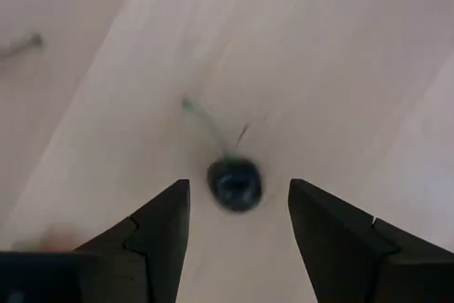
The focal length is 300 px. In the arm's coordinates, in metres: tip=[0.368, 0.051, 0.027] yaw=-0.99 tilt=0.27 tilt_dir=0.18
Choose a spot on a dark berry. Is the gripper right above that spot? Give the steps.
Dark berry: at (234, 182)
Spot straight below the gripper: (223, 178)
Error right in the picture ≈ 0.004 m
Error up in the picture ≈ -0.001 m
Picture right, in the arm's axes = (cos(yaw), sin(yaw)) = (cos(-0.99), sin(-0.99)) = (0.549, -0.836)
Picture up, in the arm's axes = (-sin(yaw), cos(yaw)) = (0.836, 0.549)
Move = error right × picture right + error up × picture up = 0.004 × (0.549, -0.836) + (-0.001) × (0.836, 0.549) = (0.001, -0.004) m
Target = tip + move = (0.368, 0.051) + (0.001, -0.004) = (0.369, 0.047) m
Length of the move = √(0.001² + (-0.004)²) = 0.004 m
Lined up (within 0.02 m)? 0.004 < 0.02, so yes
